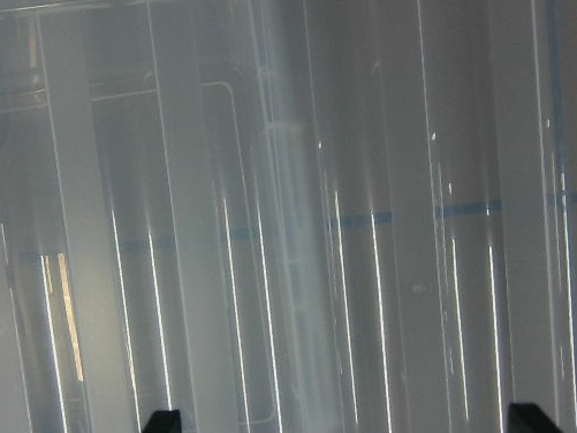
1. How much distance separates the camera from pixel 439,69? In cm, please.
47.1 cm
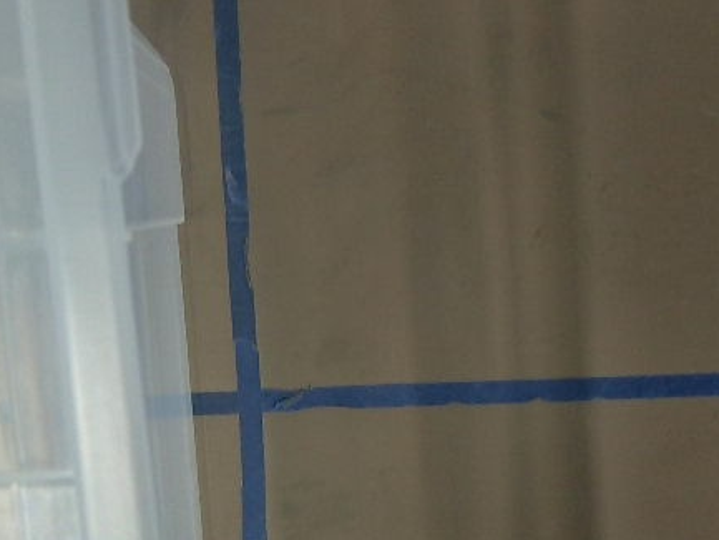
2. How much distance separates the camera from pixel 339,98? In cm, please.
32.0 cm
